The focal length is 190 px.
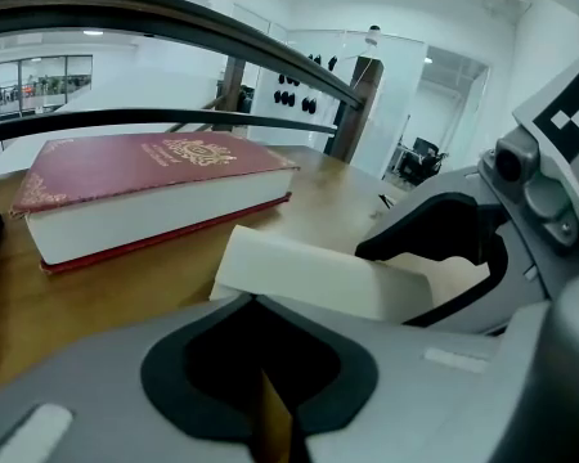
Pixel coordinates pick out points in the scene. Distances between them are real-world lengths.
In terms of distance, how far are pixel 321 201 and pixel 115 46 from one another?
5815mm

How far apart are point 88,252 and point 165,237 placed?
0.203 ft

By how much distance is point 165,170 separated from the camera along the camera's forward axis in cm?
13.2

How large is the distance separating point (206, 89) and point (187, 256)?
2173 mm

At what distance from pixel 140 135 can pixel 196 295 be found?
218mm

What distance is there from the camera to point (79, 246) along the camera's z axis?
0.085 m

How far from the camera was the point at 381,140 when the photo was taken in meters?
2.668

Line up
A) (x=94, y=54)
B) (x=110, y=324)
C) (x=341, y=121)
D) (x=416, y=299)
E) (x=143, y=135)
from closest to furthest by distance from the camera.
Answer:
(x=110, y=324) < (x=416, y=299) < (x=143, y=135) < (x=341, y=121) < (x=94, y=54)

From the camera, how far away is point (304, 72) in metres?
0.519

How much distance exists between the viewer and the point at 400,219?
145 millimetres

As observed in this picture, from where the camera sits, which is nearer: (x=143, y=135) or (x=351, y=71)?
(x=143, y=135)

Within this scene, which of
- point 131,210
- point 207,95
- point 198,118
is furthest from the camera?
point 207,95

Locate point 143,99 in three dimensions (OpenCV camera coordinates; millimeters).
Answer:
(-1242, -1145, 1143)

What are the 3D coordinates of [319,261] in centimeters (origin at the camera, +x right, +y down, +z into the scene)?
(2.3, 2.3, 15.0)

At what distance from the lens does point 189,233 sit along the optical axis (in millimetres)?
159

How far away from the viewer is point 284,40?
2.638m

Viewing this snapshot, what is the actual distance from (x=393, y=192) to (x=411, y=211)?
37.4 centimetres

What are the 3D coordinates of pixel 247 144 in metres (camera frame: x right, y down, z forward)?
(-0.057, -0.125, 0.255)

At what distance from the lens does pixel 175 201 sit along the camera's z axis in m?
0.134

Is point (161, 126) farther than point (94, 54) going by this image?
No

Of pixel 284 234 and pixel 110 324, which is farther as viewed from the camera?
pixel 284 234

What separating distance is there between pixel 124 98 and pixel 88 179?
1871 mm

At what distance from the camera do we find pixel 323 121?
3.069 m
